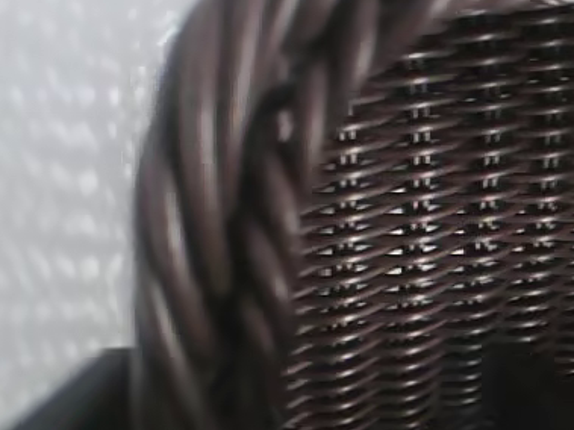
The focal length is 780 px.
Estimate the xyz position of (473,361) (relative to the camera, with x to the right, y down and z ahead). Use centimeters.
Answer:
(5.7, 4.5, 23.9)

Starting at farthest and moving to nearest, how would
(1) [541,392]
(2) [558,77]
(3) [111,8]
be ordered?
(2) [558,77]
(3) [111,8]
(1) [541,392]

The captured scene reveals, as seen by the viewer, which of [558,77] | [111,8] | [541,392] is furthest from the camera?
[558,77]

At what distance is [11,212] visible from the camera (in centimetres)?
19.4

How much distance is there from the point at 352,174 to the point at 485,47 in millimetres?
53

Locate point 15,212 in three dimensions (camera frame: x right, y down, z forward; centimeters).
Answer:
(-6.6, -0.1, 19.4)

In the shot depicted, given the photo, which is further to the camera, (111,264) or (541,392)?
(111,264)

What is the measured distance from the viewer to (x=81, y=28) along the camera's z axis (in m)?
0.188

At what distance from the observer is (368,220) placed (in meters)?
0.219

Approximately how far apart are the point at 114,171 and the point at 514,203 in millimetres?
113

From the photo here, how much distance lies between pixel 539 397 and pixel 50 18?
0.139 metres

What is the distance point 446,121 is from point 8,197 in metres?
0.117

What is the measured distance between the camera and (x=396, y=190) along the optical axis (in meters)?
0.220

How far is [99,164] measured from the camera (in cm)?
19.9

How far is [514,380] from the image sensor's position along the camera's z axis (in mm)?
109

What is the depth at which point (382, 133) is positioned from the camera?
21.5 centimetres

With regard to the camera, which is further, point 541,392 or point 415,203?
point 415,203

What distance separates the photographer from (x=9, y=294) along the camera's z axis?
200mm

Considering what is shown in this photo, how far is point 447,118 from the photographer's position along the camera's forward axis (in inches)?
8.66

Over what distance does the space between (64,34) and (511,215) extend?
0.131 meters

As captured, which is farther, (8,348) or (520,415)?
(8,348)

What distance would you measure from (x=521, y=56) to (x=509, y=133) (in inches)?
0.87

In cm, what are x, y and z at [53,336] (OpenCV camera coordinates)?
(-6.1, 3.2, 20.8)
